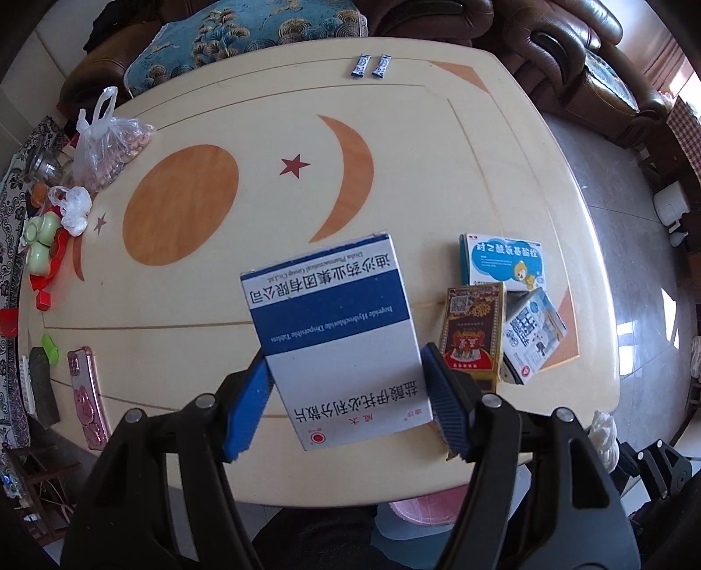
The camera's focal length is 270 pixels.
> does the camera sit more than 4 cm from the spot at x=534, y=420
yes
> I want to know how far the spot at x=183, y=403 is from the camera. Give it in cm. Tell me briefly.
From where the picture was taken, the spot at x=183, y=403 is about 24.5 cm away.
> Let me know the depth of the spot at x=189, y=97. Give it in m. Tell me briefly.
The spot at x=189, y=97 is at a depth of 0.362 m.
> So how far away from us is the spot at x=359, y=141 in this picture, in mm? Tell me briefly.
Measured from the camera, the spot at x=359, y=141 is 321 mm away.
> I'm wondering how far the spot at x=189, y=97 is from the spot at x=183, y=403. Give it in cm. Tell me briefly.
The straight-line distance between the spot at x=183, y=403 and the spot at x=189, y=97 is 52.5 cm.
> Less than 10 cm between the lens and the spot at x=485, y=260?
no
